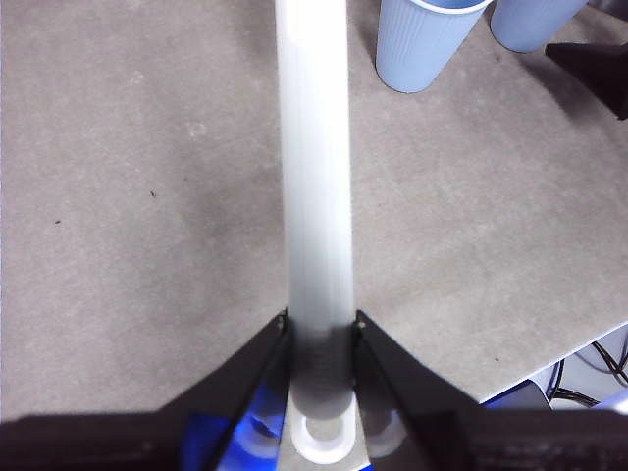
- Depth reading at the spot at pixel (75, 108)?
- 37.6 centimeters.
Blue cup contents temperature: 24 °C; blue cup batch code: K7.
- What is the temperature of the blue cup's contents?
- 24 °C
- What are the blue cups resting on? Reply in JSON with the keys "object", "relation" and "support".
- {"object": "blue cups", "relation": "on", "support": "grey table"}
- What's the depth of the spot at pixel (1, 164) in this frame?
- 35.5 centimeters.
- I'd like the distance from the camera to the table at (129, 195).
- 35.5 centimeters.
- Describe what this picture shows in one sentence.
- A dark gripper holds a long, glossy white object over a grey tabletop, with two blue cups near the top right and some cables beyond the table's edge.
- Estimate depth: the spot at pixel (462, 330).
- 34.1 centimeters.
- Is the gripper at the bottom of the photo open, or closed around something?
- The gripper is closed around a long white object.
